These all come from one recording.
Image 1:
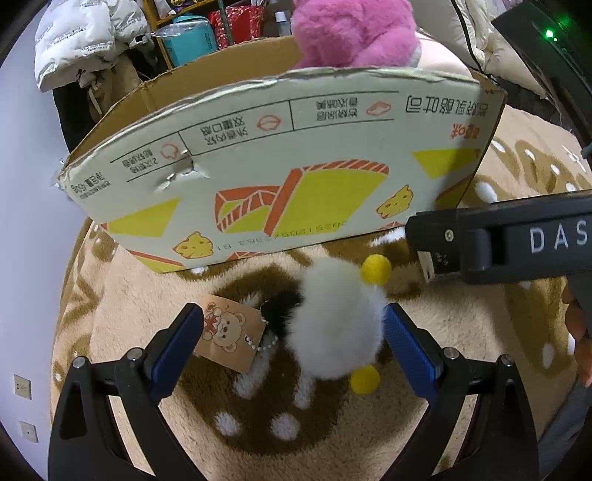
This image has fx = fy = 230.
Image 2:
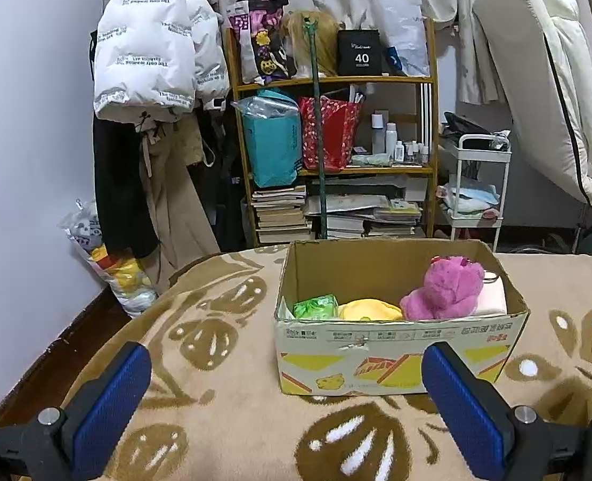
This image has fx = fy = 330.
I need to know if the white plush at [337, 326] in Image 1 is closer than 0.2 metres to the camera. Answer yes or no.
yes
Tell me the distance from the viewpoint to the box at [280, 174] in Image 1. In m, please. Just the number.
0.096
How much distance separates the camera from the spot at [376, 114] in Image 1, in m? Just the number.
0.075
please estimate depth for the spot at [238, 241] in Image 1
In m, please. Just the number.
0.135
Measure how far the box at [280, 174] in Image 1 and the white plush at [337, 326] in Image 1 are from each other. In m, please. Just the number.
0.090
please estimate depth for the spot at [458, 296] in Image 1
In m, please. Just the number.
0.119
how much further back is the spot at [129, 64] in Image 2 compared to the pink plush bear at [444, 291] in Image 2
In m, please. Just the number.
0.390
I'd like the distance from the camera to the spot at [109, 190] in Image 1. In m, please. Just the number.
0.080
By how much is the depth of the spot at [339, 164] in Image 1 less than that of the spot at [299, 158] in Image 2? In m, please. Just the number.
1.025
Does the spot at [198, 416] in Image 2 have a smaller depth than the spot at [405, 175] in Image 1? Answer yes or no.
no
